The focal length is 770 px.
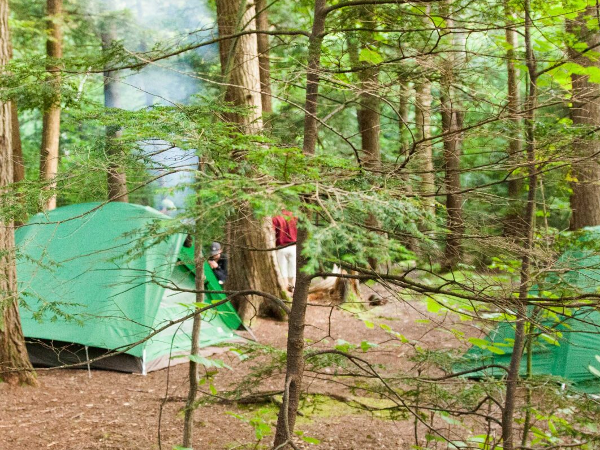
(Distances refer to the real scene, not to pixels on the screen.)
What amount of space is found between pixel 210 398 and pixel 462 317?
0.98 m

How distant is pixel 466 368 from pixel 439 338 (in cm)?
301

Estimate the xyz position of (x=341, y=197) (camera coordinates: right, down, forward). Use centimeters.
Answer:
(9, -6, 185)

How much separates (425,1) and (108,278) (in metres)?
5.65

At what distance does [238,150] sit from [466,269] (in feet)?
2.98

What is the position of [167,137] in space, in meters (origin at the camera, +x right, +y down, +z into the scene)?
(-0.36, -0.23, 2.07)

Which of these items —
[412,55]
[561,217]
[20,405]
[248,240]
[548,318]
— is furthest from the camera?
[561,217]

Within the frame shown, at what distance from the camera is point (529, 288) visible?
3.08 metres

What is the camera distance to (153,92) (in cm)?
222

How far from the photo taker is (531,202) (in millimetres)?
2977

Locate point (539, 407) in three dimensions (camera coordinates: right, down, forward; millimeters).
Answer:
(978, 770, 3425)

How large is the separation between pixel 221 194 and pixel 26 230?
19.1 feet

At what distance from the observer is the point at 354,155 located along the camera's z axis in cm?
252

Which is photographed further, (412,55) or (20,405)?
(20,405)

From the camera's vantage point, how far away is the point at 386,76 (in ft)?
8.99

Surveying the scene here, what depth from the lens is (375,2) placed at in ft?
7.36

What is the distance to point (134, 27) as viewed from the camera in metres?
13.4

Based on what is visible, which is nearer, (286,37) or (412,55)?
(412,55)

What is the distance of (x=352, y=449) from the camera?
4.92 meters

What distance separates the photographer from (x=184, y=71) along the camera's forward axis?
7.48 ft

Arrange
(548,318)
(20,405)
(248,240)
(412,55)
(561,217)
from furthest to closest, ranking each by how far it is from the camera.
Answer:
(561,217) > (248,240) > (20,405) > (548,318) > (412,55)

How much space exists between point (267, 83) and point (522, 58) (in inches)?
42.2

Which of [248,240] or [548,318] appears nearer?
[548,318]
